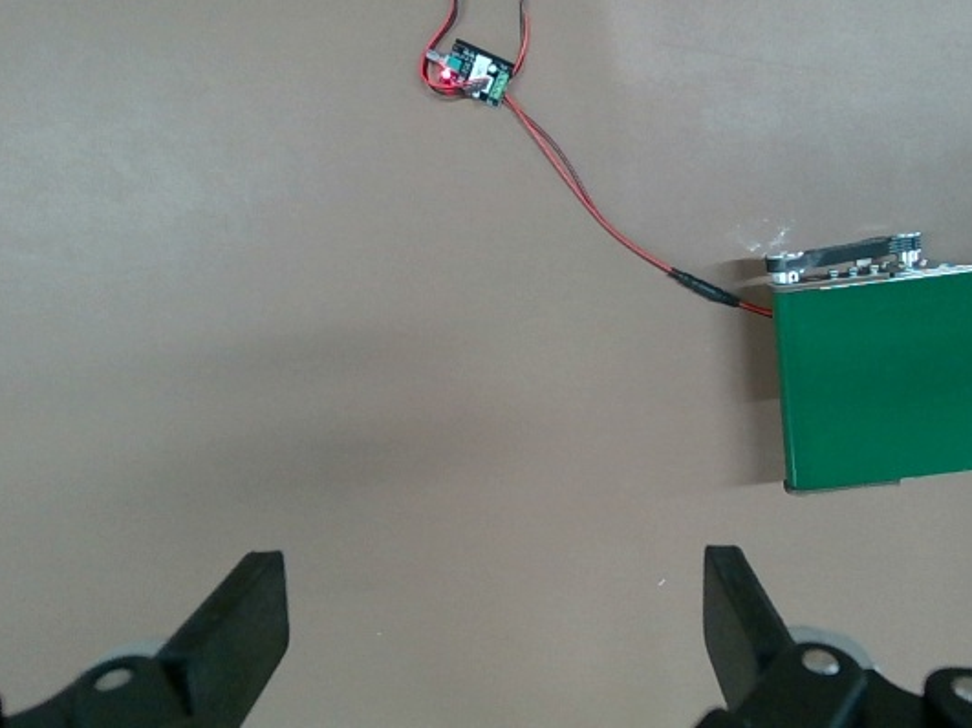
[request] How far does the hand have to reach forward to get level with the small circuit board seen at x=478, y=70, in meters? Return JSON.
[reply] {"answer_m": 0.393}
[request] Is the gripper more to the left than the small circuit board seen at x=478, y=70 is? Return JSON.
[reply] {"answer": false}
